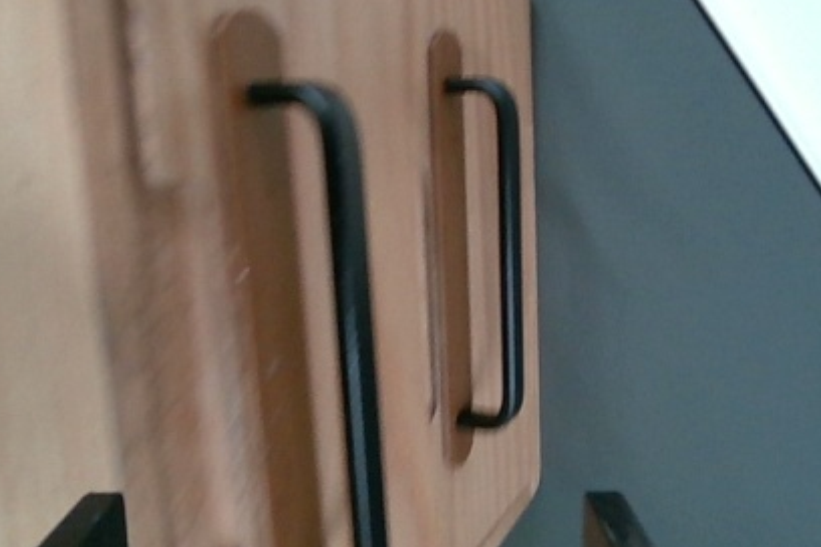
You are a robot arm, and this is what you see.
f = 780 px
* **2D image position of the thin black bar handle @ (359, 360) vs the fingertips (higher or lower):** higher
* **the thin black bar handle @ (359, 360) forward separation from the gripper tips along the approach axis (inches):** 3.0
